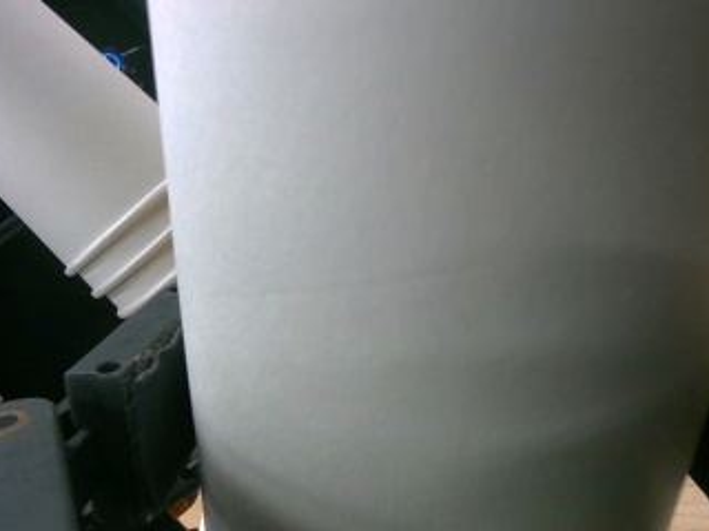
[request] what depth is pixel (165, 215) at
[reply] 19.6cm.
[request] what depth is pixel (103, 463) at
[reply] 6.7cm.
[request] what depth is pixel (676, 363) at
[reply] 5.4cm.
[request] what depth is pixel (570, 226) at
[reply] 4.5cm.
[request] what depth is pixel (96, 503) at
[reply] 6.9cm.
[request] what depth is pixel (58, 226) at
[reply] 20.3cm.
